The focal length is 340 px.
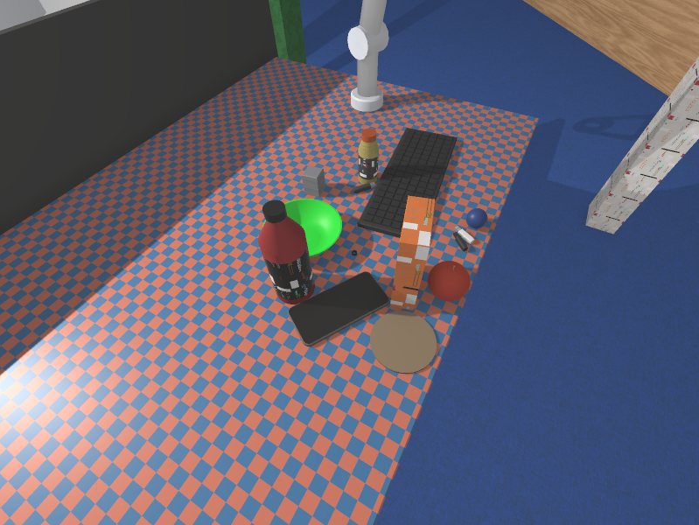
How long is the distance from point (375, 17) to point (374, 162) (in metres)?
0.349

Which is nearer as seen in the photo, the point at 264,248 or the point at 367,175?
the point at 264,248

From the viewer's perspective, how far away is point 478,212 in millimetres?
641

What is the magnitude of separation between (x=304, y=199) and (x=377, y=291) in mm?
241

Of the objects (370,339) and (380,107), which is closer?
(370,339)

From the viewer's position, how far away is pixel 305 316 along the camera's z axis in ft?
1.806

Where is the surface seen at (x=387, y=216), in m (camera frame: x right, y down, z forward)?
(0.076, -0.091, 0.671)

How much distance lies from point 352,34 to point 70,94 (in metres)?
0.629

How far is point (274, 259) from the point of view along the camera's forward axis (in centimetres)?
47.6

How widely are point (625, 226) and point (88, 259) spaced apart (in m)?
2.074

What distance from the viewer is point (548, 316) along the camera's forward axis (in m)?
1.345

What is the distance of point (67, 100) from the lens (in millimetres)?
699

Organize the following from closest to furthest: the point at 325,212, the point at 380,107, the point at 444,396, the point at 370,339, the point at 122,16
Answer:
1. the point at 370,339
2. the point at 325,212
3. the point at 122,16
4. the point at 380,107
5. the point at 444,396

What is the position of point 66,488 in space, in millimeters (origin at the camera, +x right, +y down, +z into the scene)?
(-353, 282, 421)

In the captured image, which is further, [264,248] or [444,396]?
[444,396]

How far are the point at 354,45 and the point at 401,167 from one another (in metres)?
0.339

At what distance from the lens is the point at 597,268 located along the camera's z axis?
1481 millimetres

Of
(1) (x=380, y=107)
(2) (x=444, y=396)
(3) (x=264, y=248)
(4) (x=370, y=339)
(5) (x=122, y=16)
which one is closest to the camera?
(3) (x=264, y=248)

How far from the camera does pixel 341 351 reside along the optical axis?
0.522 m

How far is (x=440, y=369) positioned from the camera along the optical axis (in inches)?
48.23

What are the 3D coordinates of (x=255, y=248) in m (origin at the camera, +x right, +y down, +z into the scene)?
(-0.182, -0.026, 0.650)

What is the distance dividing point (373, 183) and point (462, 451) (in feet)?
2.912

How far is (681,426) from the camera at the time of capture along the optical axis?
109.7 cm
